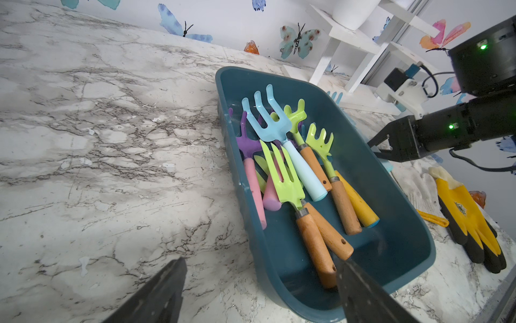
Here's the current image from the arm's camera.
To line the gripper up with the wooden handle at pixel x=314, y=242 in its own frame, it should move 0.063 m to the right and 0.083 m down.
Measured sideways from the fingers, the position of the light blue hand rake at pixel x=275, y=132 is 0.025 m to the right.
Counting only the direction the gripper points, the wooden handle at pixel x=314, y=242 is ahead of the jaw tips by 0.087 m.
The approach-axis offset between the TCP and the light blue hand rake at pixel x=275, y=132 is 0.240 m.
